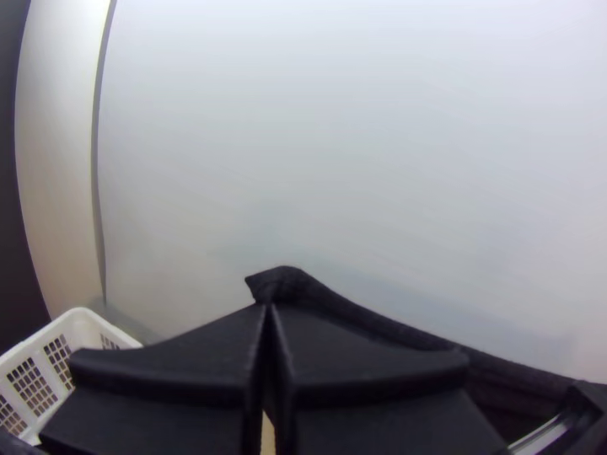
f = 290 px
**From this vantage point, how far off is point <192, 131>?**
19.7 inches

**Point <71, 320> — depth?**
22.1 inches

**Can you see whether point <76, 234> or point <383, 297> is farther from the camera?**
point <76, 234>

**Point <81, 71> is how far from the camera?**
20.0 inches

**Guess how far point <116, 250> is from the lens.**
26.2 inches

